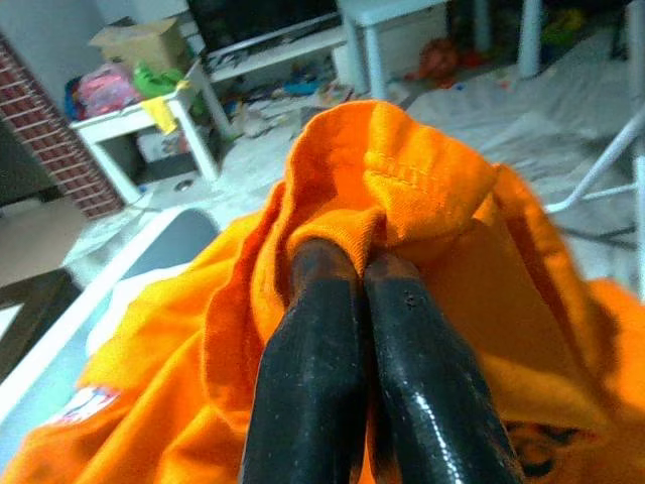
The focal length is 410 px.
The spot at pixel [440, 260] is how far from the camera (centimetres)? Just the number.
10.7

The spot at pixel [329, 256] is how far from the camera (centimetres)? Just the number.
8.3

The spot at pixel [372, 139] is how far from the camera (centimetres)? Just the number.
11.1

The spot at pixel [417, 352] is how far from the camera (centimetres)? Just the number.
6.0

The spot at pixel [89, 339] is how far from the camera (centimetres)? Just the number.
30.0

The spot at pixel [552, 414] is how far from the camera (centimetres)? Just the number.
10.7

